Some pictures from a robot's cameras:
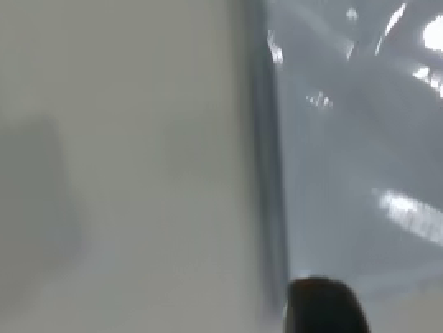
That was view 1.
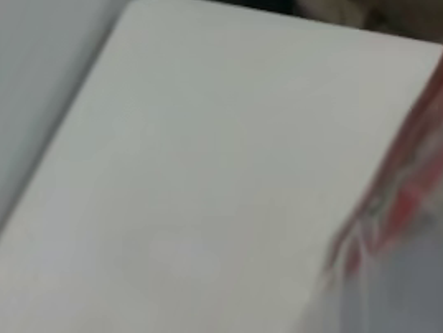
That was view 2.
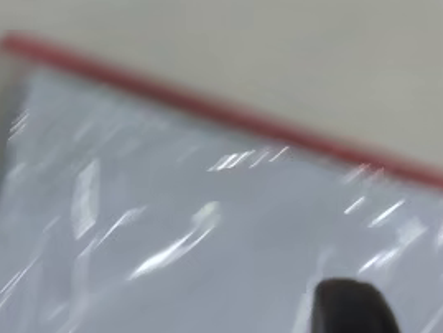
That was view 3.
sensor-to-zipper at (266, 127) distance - 55.0 cm.
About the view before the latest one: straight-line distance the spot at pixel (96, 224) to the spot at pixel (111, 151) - 6.3 cm.
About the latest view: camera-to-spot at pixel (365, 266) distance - 56.7 cm.
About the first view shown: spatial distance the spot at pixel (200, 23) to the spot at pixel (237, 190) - 5.8 cm.
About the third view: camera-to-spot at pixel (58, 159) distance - 49.5 cm.
